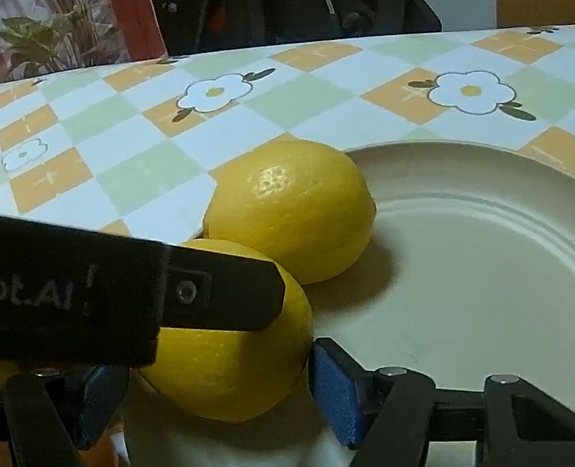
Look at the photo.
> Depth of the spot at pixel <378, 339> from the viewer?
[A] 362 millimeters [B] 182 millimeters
B
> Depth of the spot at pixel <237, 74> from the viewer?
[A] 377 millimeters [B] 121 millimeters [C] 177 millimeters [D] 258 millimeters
A
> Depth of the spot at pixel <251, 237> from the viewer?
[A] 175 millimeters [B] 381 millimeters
A
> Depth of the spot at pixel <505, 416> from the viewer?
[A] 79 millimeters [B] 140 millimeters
A
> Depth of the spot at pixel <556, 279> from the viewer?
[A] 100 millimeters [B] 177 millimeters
B
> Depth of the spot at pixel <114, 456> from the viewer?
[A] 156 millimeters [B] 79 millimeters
A
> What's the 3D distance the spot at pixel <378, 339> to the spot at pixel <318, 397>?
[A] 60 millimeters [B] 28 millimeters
A
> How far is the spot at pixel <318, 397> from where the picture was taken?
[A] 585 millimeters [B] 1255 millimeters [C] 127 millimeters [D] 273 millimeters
C
